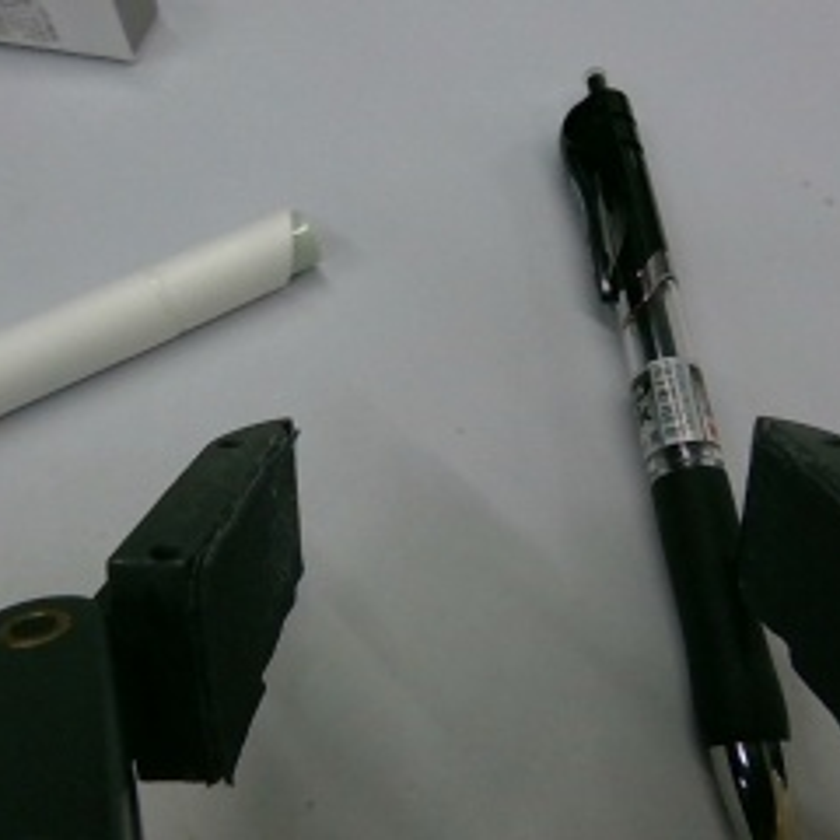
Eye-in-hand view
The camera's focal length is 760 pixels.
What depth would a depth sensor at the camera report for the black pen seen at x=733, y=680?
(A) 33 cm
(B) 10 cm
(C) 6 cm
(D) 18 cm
(B) 10 cm
